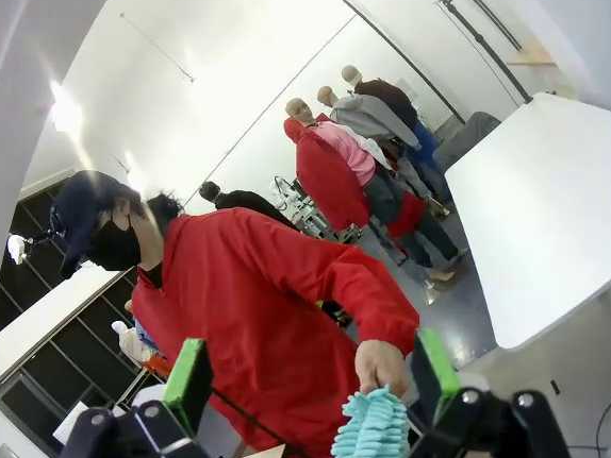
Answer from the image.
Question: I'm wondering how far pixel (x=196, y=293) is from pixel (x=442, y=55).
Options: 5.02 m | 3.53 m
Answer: 3.53 m

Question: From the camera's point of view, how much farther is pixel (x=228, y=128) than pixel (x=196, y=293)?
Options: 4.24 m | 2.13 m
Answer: 4.24 m

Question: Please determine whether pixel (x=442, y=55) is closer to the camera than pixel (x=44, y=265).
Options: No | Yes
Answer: Yes

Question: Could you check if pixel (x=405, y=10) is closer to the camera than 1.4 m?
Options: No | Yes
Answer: No

